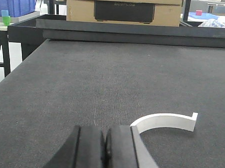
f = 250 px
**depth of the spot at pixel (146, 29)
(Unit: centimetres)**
97.2 cm from the camera.

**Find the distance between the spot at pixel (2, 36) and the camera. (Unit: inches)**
Close to 52.7 in.

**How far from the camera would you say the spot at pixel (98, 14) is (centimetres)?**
97.3 cm or so.

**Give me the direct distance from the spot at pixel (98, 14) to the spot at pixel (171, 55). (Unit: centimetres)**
33.2 cm

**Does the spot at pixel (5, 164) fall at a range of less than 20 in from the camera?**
yep

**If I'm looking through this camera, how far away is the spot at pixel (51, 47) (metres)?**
Around 0.870 m.

